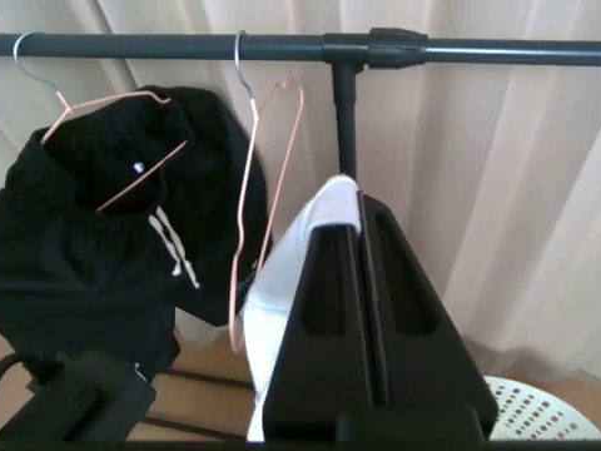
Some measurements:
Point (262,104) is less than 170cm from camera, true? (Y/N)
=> Y
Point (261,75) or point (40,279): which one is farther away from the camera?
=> point (261,75)
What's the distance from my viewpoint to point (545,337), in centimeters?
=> 111.9
